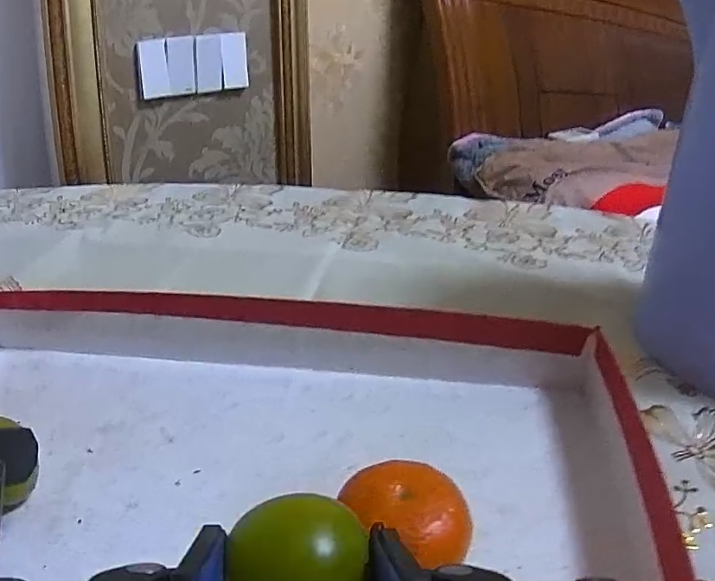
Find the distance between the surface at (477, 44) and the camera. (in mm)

1154 mm

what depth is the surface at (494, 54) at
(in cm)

118.7 cm

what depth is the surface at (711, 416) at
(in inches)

11.3 in

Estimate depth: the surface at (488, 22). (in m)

1.172 m

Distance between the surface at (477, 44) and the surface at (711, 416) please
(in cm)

101.7 cm

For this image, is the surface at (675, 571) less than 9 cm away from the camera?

nope

